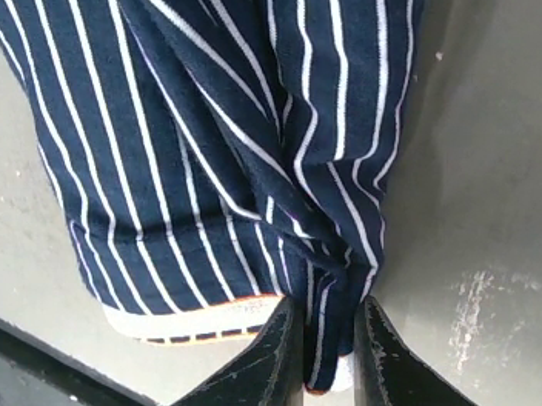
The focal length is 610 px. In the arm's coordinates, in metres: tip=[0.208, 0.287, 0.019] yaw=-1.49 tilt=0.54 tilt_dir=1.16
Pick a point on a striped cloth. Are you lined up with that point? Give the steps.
Striped cloth: pixel (202, 13)
Going straight down, the gripper lands at: (351, 284)
Error right in the image ≈ -0.016 m
Error up in the image ≈ 0.073 m
Image right, in the arm's axes = (cos(yaw), sin(yaw)) = (cos(-1.49), sin(-1.49)) = (0.081, -0.997)
Image up, in the arm's axes = (-sin(yaw), cos(yaw)) = (0.997, 0.081)
Move = error right * image right + error up * image up = -0.016 * (0.081, -0.997) + 0.073 * (0.997, 0.081) = (0.071, 0.022) m
New position = tip + move = (0.208, 0.287) + (0.071, 0.022) = (0.279, 0.309) m
Distance to move = sqrt(0.071^2 + 0.022^2) = 0.074 m
Lined up (within 0.02 m)? 0.074 >= 0.02, so no
